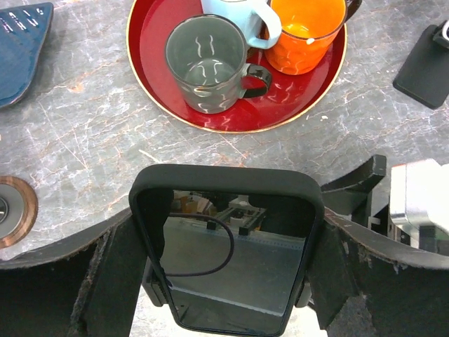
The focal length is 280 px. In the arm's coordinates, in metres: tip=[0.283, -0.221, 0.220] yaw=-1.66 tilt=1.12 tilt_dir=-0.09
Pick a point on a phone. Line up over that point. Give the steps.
Phone: at (231, 288)
Where the gripper would land: (225, 203)
Offset right in the image: about 0.003 m
Offset up in the image: about -0.044 m
Image right, in the arm's axes = (cos(yaw), sin(yaw)) = (cos(-1.66), sin(-1.66)) = (-0.089, -0.996)
Image up, in the arm's axes = (-sin(yaw), cos(yaw)) = (0.996, -0.089)
Move = offset right * image right + offset up * image up = 0.003 * (-0.089, -0.996) + (-0.044) * (0.996, -0.089) = (-0.044, 0.001) m
Target = tip + move = (0.283, -0.221) + (-0.044, 0.001) = (0.239, -0.220) m
Length of the move = sqrt((-0.044)^2 + 0.001^2) = 0.044 m
Lined up to begin with (within 0.02 m)? 0.044 >= 0.02, so no
